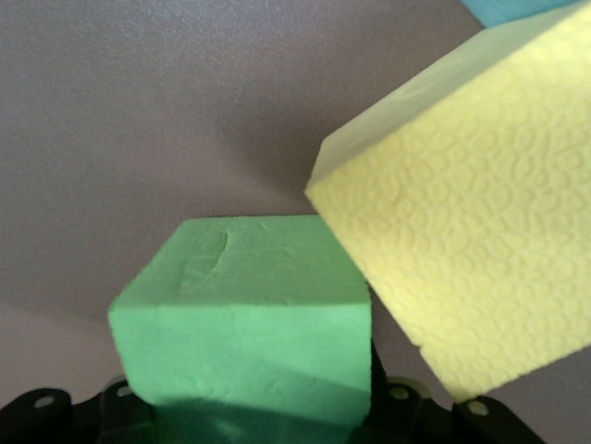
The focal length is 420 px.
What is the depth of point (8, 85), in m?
0.146
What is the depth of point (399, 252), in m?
0.083
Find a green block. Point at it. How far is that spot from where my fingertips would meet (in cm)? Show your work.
Where the fingertips would meet: at (275, 365), depth: about 16.4 cm
Green block: at (246, 314), depth: about 9.4 cm
Ahead = object depth - fingertip depth = 9.4 - 16.4 = -7.0 cm
Right of the fingertips: about -0.2 cm
Down from the fingertips: about -3.8 cm
Total distance = sqrt(ahead^2 + right^2 + down^2) = sqrt((-7.0)^2 + (-0.2)^2 + (-3.8)^2) = 8.0 cm
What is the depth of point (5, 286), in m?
0.171
